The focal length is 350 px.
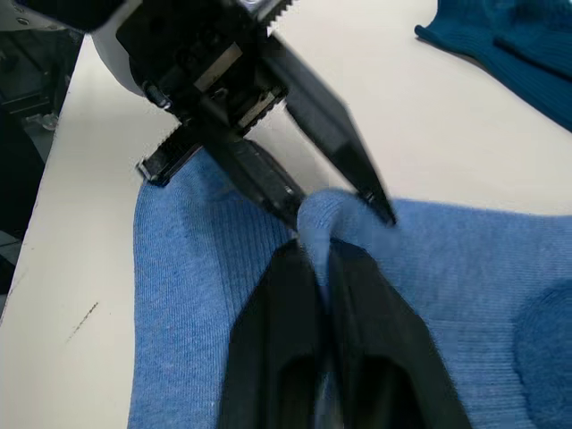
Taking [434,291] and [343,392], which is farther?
[434,291]

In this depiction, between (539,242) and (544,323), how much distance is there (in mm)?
35

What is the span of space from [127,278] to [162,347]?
4.0cm

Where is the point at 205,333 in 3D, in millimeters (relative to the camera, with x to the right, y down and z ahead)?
(-32, 47, 138)

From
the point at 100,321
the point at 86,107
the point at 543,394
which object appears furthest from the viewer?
the point at 86,107

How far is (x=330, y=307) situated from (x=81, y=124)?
9.20 inches

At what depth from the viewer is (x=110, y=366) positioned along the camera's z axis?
13.7 centimetres

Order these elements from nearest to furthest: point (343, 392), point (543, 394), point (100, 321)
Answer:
point (343, 392) < point (543, 394) < point (100, 321)

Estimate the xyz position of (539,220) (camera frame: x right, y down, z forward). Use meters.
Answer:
(0.102, 0.002, 0.140)

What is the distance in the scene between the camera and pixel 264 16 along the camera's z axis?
117 millimetres

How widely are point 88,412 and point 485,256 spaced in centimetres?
15.8

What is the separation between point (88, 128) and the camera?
0.760 ft

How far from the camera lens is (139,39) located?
0.113 m

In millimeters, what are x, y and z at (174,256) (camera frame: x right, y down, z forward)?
(-52, 19, 163)

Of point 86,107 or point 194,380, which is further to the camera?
point 86,107

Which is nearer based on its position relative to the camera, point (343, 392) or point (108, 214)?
point (343, 392)

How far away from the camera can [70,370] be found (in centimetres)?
13.9

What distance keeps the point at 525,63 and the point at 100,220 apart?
29.4cm

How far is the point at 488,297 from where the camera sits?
120mm

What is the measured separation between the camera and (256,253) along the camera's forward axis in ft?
0.509

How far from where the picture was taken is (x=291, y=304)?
67mm

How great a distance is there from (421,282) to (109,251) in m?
0.142

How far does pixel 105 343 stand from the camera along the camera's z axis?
143 millimetres
